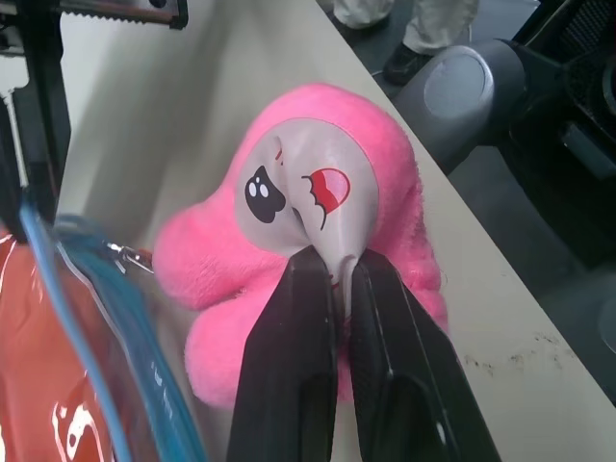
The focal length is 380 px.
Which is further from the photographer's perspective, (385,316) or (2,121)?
(2,121)

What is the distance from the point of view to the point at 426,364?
2.37 inches

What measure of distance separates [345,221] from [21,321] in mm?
131

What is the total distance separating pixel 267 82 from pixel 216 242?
147 mm

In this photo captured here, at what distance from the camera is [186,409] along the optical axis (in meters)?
0.14

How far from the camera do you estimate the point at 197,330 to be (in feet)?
0.35

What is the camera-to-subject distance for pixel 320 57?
232 mm

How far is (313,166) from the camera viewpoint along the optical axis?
88 millimetres

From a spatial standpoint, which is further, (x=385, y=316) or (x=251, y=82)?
(x=251, y=82)

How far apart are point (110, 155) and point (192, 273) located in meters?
0.14

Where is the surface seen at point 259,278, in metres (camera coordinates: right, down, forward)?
(-0.014, 0.013, 0.105)

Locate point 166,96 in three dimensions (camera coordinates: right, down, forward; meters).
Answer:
(-0.085, -0.082, 0.227)

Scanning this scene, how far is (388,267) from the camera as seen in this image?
7.6 centimetres

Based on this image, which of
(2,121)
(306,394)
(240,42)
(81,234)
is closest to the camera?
(306,394)

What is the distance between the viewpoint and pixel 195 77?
0.762 ft

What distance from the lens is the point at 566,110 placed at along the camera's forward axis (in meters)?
0.31

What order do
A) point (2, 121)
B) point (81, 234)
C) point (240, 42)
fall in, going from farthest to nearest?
1. point (240, 42)
2. point (81, 234)
3. point (2, 121)

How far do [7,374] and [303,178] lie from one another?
0.13 metres

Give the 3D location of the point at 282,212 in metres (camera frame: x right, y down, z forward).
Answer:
(-0.007, -0.005, 0.097)

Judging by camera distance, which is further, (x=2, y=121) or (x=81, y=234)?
(x=81, y=234)

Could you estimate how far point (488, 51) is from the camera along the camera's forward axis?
1.068ft

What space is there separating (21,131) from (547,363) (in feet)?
0.70

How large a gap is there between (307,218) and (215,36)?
0.21m
